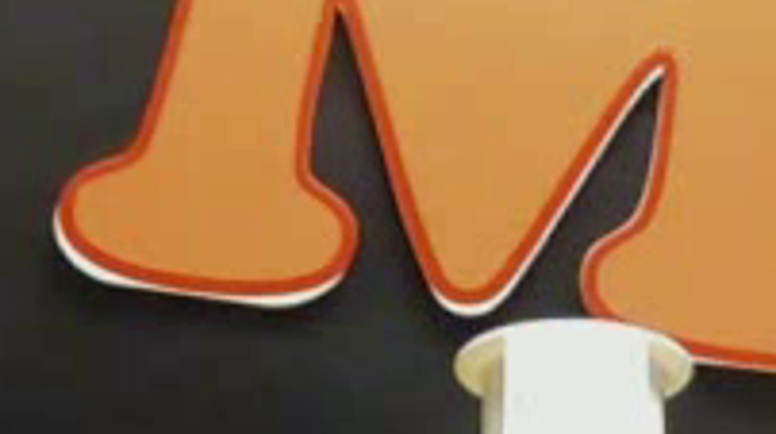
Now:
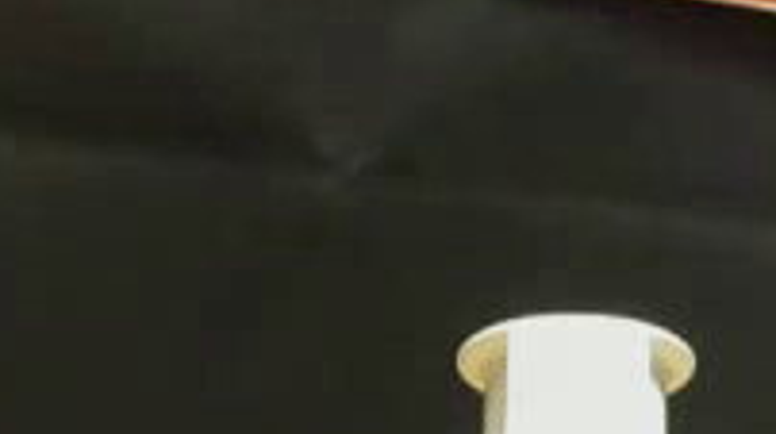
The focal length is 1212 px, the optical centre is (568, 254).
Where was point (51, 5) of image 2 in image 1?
[247, 377]
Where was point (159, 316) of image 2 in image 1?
out of view
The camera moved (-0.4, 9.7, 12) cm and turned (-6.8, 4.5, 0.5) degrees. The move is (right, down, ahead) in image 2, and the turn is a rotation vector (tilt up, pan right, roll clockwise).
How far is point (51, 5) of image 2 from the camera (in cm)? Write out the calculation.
Match in image 1: (247, 377)
Lens distortion: too large to triangulate
Depth by eye ≈ 37.2 cm
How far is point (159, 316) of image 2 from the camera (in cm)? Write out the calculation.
Match in image 1: out of view, so can't triangulate
Depth by eye ≈ 38.3 cm
